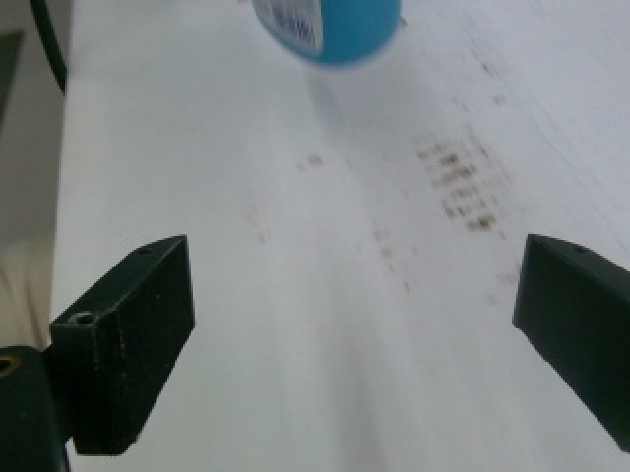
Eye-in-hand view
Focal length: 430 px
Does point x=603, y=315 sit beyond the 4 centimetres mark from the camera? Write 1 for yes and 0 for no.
1
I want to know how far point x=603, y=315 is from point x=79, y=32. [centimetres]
41.6 centimetres
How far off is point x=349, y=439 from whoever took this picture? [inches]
7.3 inches
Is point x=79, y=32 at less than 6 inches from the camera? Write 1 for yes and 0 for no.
0
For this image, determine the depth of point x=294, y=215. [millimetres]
245 millimetres
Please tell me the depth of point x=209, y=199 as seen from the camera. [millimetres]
257 millimetres
